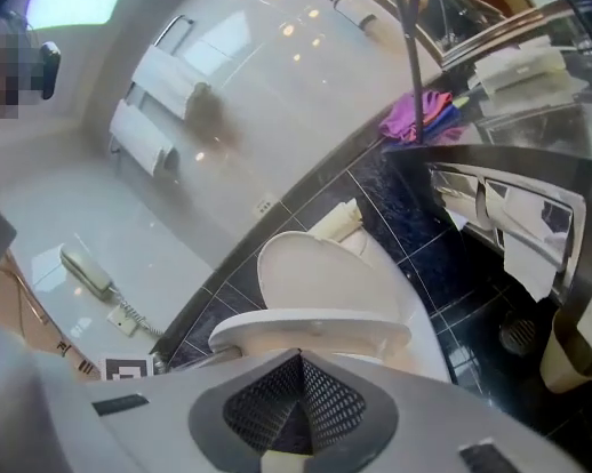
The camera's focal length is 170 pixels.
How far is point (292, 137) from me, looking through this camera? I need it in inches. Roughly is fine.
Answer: 20 in
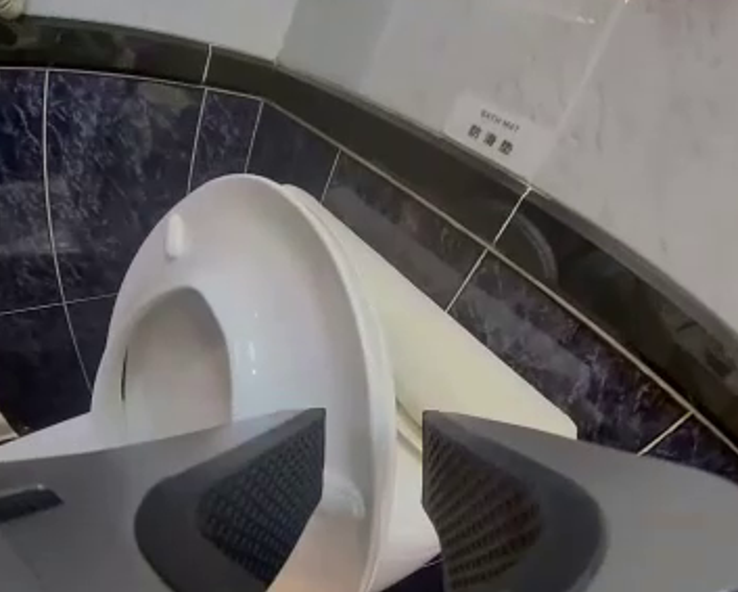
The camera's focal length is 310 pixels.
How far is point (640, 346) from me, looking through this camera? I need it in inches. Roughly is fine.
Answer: 8 in
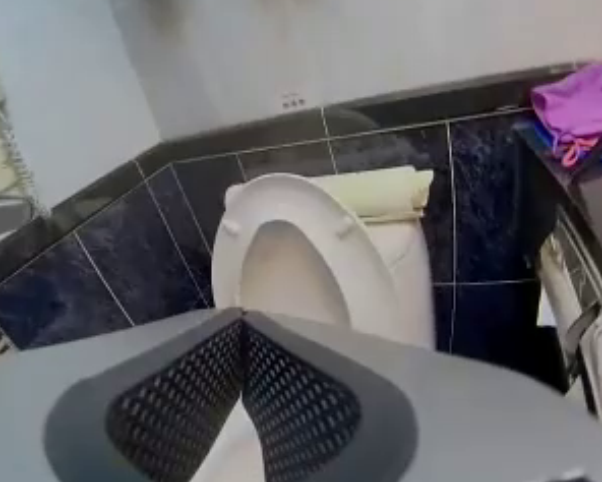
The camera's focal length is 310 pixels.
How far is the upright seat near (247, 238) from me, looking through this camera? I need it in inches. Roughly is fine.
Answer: 22 in
